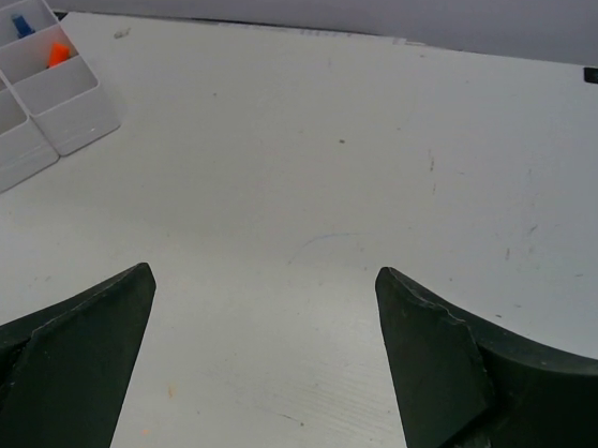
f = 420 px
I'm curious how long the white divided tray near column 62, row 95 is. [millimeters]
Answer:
198
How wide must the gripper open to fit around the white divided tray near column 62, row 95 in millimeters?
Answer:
96
